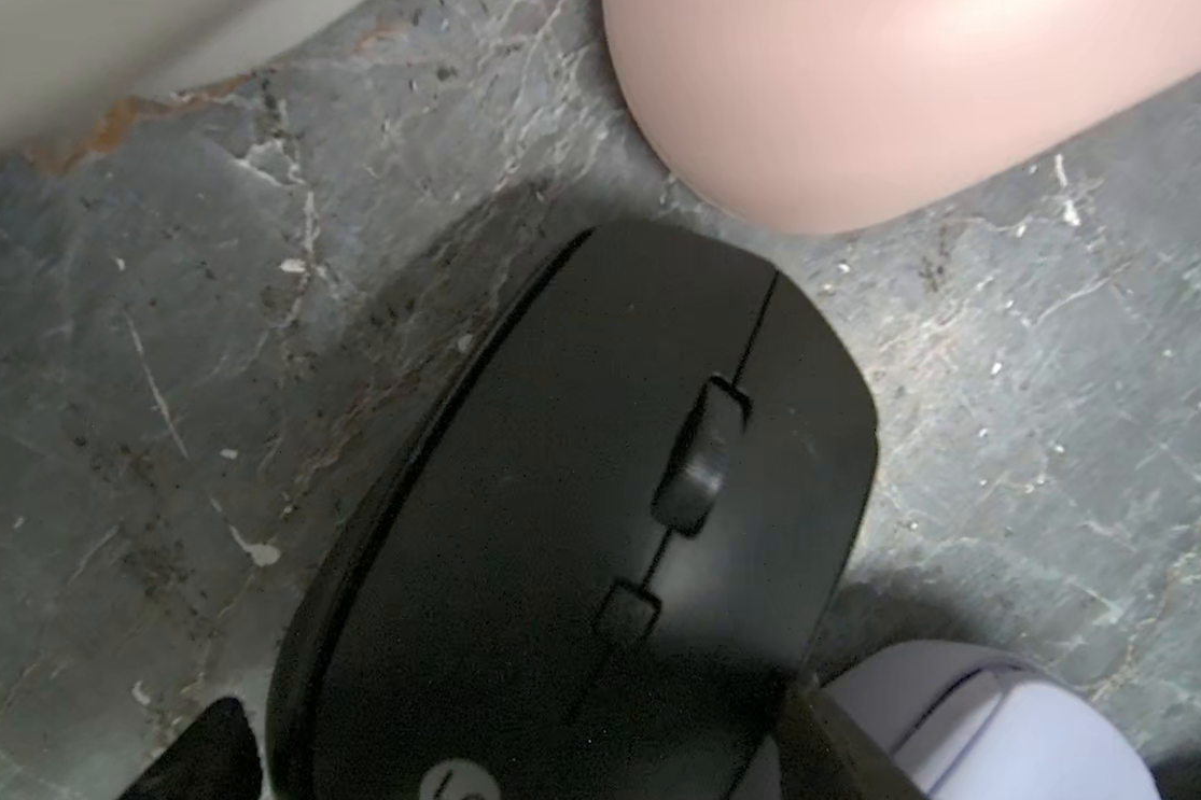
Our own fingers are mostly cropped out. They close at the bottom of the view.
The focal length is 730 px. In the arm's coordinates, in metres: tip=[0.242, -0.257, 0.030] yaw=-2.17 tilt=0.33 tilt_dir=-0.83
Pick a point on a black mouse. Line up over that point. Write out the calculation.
Black mouse: pixel (547, 641)
Going straight down, the gripper lands at: (521, 750)
Offset right in the image ≈ 0.002 m
Offset up in the image ≈ 0.021 m
Image right, in the arm's axes = (cos(yaw), sin(yaw)) = (cos(-2.17), sin(-2.17)) = (-0.564, -0.826)
Image up, in the arm's axes = (-sin(yaw), cos(yaw)) = (0.826, -0.564)
Move = offset right · image right + offset up · image up = 0.002 · (-0.564, -0.826) + 0.021 · (0.826, -0.564) = (0.016, -0.013) m
Target = tip + move = (0.242, -0.257) + (0.016, -0.013) = (0.258, -0.270) m
Distance to move = √(0.016² + (-0.013)²) = 0.021 m
Lined up before moving (within 0.02 m)? 0.021 ≥ 0.02, so no
